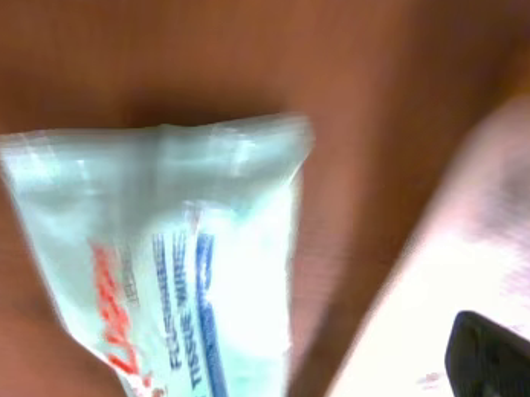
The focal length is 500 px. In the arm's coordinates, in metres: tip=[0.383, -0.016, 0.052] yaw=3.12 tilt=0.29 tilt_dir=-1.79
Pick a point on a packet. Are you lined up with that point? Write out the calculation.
Packet: at (156, 206)
Spot straight below the gripper: (198, 292)
Gap right in the picture ≈ -0.009 m
Gap up in the picture ≈ 0.020 m
Picture right, in the arm's axes = (cos(yaw), sin(yaw)) = (cos(3.12), sin(3.12)) = (-1.000, 0.022)
Picture up, in the arm's axes = (-sin(yaw), cos(yaw)) = (-0.022, -1.000)
Move = gap right * picture right + gap up * picture up = -0.009 * (-1.000, 0.022) + 0.020 * (-0.022, -1.000) = (0.009, -0.020) m
Target = tip + move = (0.383, -0.016) + (0.009, -0.020) = (0.392, -0.036) m
Length of the move = sqrt(0.009^2 + (-0.020)^2) = 0.022 m
Lined up (within 0.02 m)? 0.022 >= 0.02, so no
